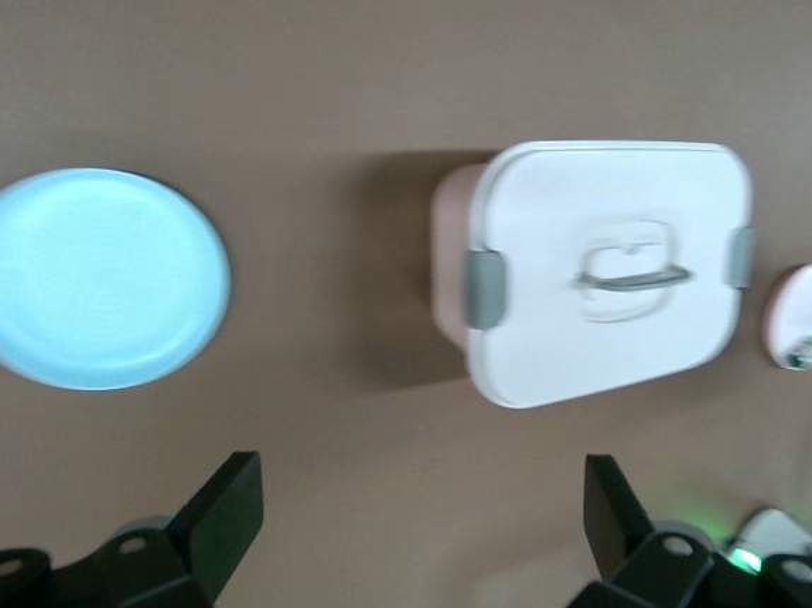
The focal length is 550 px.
[request] Identify whether the light blue plate near (x=115, y=267) is left or right of the gripper in the image.
[reply] left
[request] What forward advance puts the fingertips level with the light blue plate near (x=115, y=267)? Answer in cm. Number only.
[reply] 30
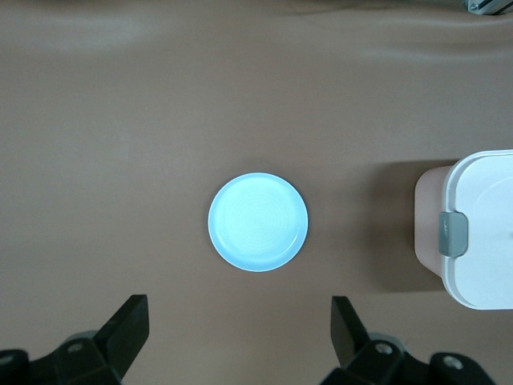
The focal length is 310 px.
[request] What forward advance puts the fingertips level with the light blue plate near (x=257, y=216)? Answer in cm. Number only.
[reply] 43
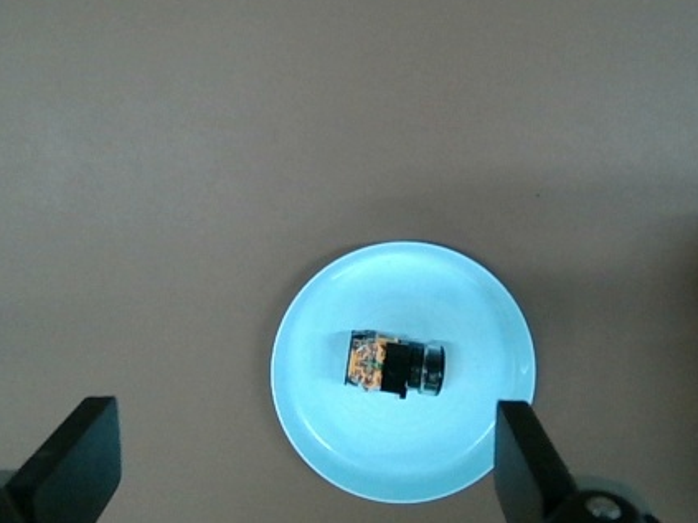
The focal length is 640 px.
[request] What forward advance puts the fingertips level with the light blue plate near (x=386, y=449)? Answer in cm. Number only.
[reply] 29
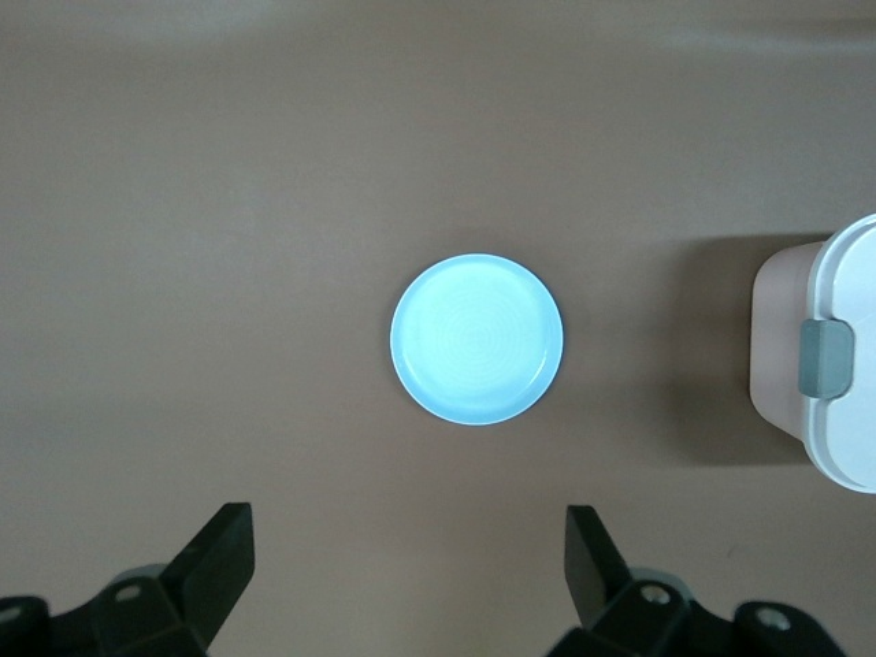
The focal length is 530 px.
[request] What forward advance puts the fingertips level with the light blue plate near (x=475, y=336)? Answer in cm. Number only.
[reply] 42
